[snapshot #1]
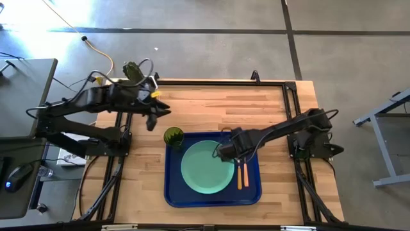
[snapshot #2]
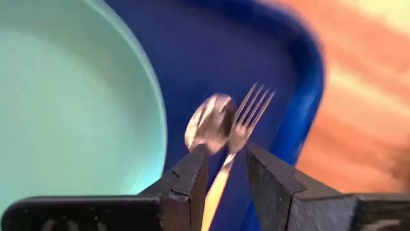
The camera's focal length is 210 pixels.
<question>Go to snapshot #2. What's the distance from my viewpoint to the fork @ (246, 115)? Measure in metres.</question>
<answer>About 0.21 m</answer>
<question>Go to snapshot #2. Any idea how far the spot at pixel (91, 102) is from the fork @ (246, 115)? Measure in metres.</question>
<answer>About 0.15 m</answer>
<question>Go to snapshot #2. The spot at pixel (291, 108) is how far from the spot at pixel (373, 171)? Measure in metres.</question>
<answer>About 0.14 m</answer>
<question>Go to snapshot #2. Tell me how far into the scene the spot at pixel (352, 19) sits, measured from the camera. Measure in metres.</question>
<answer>About 0.21 m</answer>
